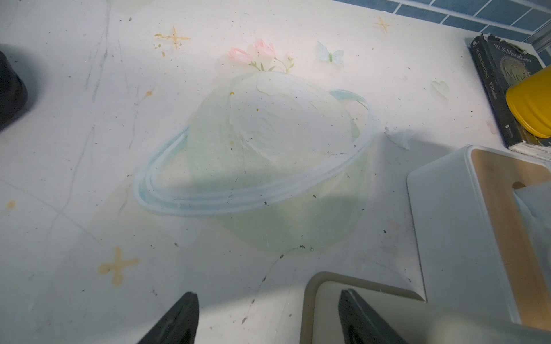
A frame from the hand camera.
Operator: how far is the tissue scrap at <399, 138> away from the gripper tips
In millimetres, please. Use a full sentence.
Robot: Measured from the fingertips, the tissue scrap at <399, 138> is 249 mm away.
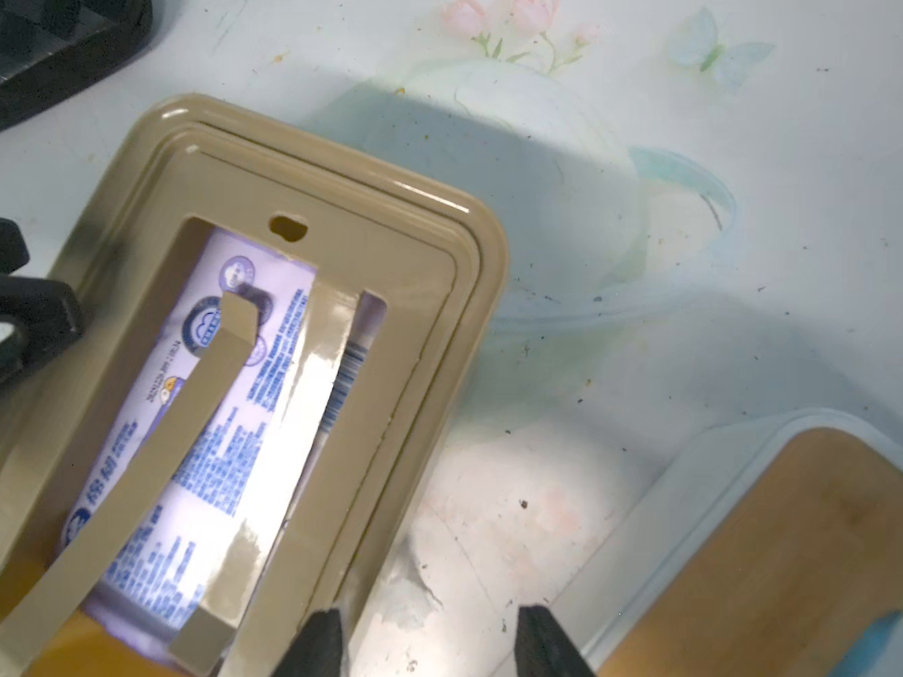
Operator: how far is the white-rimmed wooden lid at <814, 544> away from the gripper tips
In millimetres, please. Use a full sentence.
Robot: Measured from the fingertips, the white-rimmed wooden lid at <814, 544> is 118 mm away.
